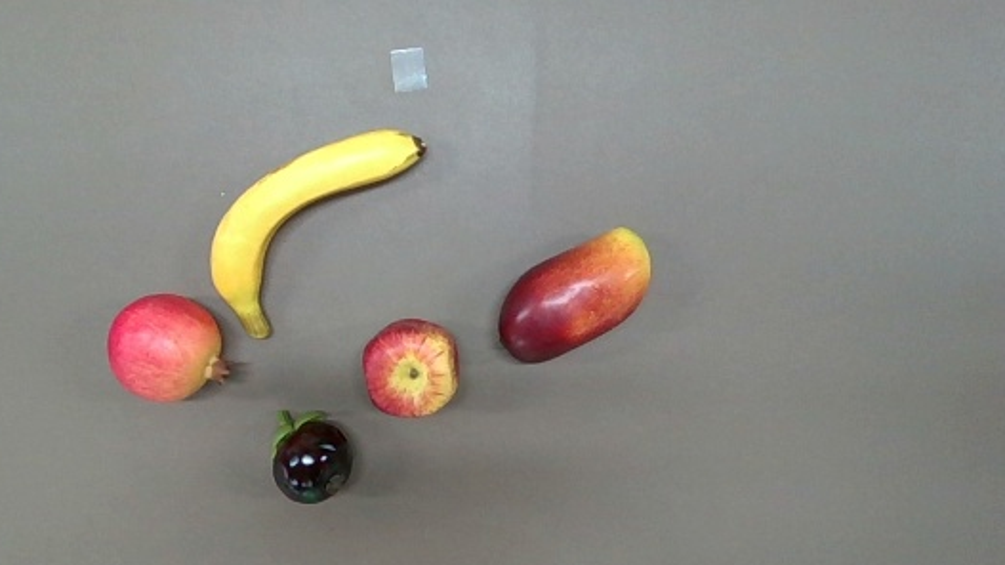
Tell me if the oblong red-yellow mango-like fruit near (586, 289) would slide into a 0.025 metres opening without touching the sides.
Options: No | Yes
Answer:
No
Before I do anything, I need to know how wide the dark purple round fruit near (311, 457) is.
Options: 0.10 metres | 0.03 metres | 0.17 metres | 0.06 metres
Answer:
0.06 metres
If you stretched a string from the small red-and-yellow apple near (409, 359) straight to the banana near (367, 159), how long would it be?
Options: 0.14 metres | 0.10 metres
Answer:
0.14 metres
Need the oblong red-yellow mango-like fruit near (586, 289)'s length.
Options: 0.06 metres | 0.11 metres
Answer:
0.11 metres
